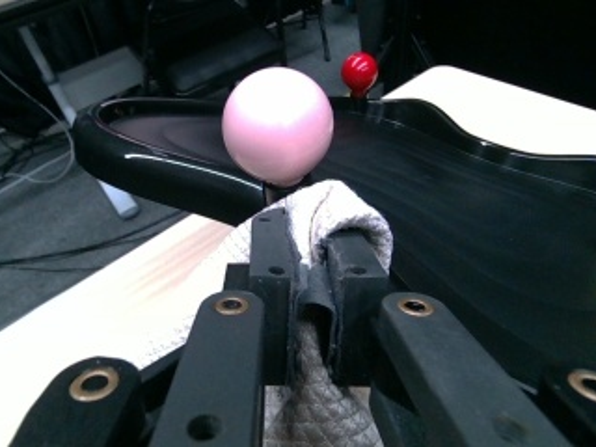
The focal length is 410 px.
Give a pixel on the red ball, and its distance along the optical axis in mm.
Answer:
(358,69), 352 mm

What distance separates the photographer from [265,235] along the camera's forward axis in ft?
0.308

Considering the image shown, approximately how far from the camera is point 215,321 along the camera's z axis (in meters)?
0.067

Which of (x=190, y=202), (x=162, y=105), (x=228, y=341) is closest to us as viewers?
(x=228, y=341)

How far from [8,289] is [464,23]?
1636 millimetres

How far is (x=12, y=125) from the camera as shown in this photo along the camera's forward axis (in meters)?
1.646

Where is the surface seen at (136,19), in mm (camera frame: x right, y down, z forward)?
(-699, -885, 1691)

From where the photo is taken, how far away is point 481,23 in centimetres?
120.7

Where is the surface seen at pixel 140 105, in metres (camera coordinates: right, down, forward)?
(-0.090, -0.067, 0.223)

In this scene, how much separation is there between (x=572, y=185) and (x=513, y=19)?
106.1 centimetres

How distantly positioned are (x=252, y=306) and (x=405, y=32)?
152.3 cm

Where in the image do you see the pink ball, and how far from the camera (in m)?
(276,125), 0.099 m

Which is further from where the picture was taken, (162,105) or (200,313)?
(162,105)

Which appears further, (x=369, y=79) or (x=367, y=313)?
(x=369, y=79)

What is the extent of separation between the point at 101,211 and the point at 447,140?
1372mm

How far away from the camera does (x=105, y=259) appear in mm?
1262

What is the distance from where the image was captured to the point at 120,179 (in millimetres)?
162

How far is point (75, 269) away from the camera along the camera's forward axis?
1.246 metres

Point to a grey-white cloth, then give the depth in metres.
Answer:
[336, 209], 0.102 metres

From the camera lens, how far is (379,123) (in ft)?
1.159
